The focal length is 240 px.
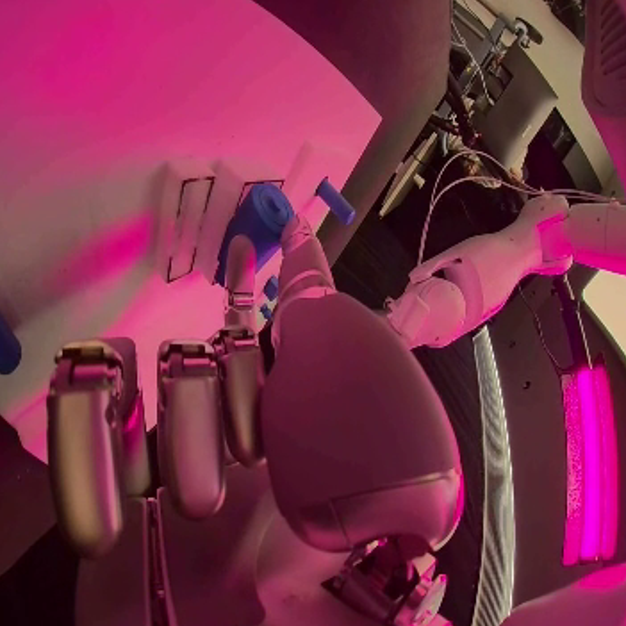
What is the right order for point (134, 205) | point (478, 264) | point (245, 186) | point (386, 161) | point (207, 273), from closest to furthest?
point (134, 205) → point (245, 186) → point (207, 273) → point (478, 264) → point (386, 161)

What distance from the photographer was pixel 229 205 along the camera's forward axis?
11.5 cm

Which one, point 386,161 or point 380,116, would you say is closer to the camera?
point 380,116

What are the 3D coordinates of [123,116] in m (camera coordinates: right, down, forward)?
(-0.063, -0.055, 0.055)

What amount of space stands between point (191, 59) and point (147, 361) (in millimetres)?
179

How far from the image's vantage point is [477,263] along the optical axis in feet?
1.107

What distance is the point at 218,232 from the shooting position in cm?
12.5

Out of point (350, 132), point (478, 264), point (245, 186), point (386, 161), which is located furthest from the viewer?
point (386, 161)

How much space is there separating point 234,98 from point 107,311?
0.364 ft

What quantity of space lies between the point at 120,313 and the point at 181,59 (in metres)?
0.111

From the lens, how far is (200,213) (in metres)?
0.107

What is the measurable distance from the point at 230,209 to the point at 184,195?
0.098 ft

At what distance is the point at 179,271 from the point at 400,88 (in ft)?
1.036

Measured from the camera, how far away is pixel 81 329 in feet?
0.288

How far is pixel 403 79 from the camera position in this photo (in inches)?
9.54

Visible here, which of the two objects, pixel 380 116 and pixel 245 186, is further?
pixel 380 116

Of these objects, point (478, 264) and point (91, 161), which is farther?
point (478, 264)

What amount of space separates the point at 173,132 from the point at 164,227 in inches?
1.49

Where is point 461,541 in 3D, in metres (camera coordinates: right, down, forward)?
(0.972, 1.122, 1.111)

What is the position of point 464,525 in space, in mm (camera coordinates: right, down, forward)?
(1031, 1086, 1188)

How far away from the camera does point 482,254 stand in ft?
1.117

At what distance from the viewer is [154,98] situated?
6.1cm

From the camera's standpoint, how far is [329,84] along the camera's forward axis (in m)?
0.141
